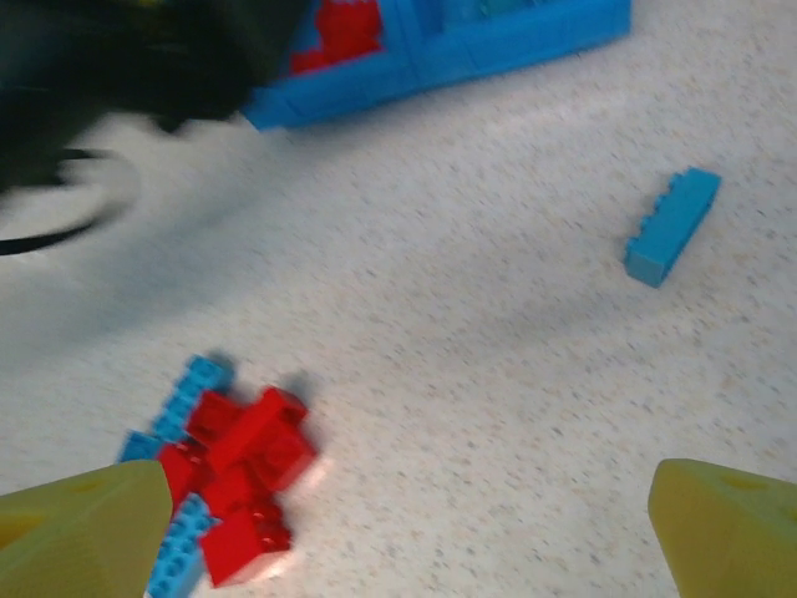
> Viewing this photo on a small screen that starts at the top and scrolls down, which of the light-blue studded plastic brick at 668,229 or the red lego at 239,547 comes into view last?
the red lego
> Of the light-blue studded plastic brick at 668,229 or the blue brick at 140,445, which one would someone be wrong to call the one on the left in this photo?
the light-blue studded plastic brick
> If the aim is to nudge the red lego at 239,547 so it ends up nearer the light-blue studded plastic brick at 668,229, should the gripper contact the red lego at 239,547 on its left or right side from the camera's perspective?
left
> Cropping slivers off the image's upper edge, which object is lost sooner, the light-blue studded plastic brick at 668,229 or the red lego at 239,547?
the light-blue studded plastic brick
